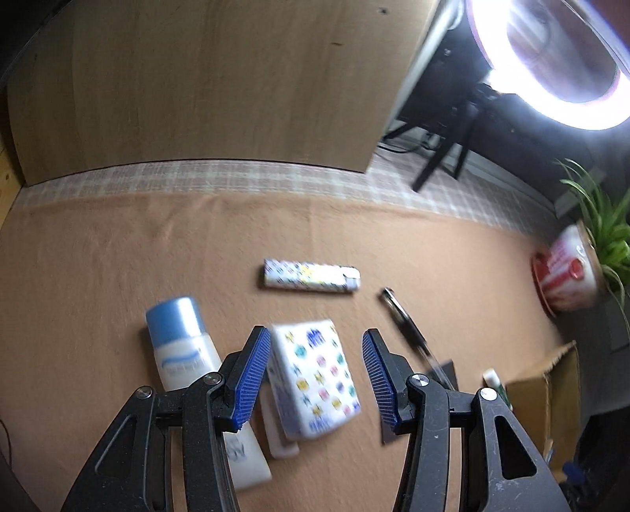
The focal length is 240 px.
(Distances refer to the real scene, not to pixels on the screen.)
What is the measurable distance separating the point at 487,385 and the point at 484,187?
0.41m

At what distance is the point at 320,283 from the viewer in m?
0.20

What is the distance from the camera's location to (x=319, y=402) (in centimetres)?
13.1

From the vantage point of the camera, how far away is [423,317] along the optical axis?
8.73 inches

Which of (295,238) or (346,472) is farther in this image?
(295,238)

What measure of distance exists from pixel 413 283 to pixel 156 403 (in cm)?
23.7

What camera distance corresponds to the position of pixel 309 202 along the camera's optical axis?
0.24 metres

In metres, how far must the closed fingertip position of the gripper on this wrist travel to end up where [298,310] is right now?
0.07

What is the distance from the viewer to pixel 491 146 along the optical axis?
0.41 metres

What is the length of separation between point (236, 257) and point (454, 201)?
340 mm

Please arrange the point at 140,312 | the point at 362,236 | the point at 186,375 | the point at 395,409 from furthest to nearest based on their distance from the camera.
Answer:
1. the point at 362,236
2. the point at 140,312
3. the point at 186,375
4. the point at 395,409

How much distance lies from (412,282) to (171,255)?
23.2cm

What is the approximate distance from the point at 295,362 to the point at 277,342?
16mm

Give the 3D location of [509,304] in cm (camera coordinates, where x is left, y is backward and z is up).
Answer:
(-28.4, -27.2, -5.4)

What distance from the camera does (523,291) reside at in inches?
11.73

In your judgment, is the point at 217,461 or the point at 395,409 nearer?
the point at 217,461

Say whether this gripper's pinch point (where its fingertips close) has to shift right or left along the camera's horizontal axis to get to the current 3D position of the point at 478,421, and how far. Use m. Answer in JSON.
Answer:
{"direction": "right", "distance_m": 0.051}

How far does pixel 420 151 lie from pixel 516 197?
1.195 ft

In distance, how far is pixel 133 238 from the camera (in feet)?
0.58

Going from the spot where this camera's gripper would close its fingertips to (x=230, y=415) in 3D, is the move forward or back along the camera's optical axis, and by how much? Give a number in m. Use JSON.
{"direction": "back", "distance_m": 0.066}

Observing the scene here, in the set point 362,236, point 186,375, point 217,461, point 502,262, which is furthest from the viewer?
point 502,262

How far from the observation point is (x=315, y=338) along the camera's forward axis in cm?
15.4

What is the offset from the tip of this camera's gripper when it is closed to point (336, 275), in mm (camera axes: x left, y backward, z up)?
(-17, -75, 29)

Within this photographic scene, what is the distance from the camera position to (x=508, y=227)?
1.221 ft

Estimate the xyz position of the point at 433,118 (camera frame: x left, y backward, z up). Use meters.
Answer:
(-0.173, -0.280, 0.223)

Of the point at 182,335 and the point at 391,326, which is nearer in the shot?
the point at 182,335

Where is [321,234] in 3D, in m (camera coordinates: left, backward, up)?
(-0.005, -0.232, 0.033)
